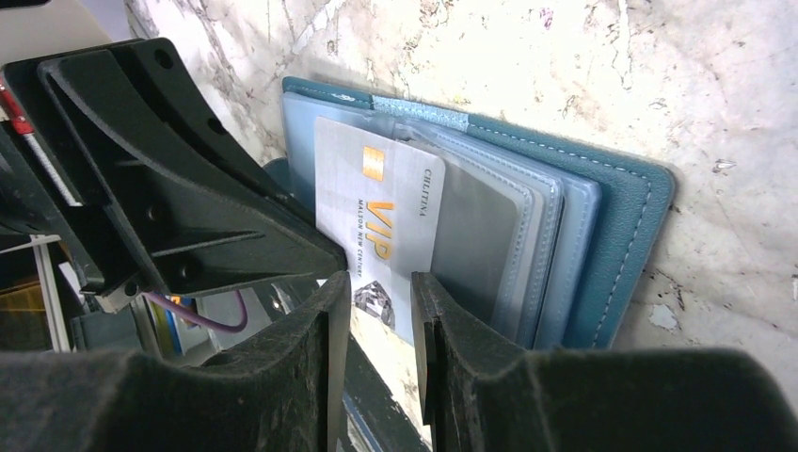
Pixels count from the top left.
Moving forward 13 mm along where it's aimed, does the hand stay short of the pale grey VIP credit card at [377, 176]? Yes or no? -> yes
